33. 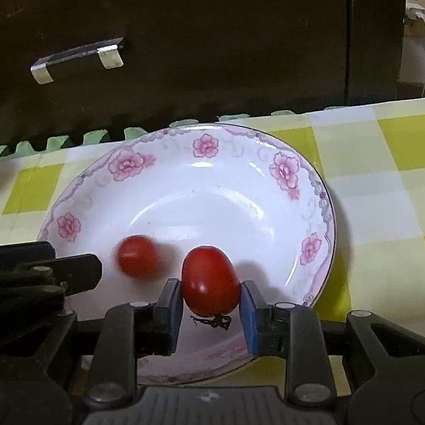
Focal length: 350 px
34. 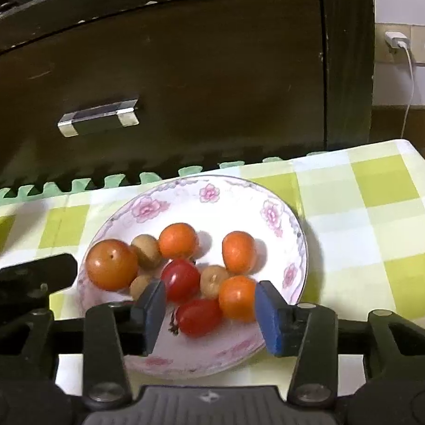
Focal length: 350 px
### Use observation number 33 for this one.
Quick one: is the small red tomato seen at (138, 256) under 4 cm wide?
Yes.

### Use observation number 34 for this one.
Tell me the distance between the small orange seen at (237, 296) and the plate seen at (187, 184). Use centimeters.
13.1 cm.

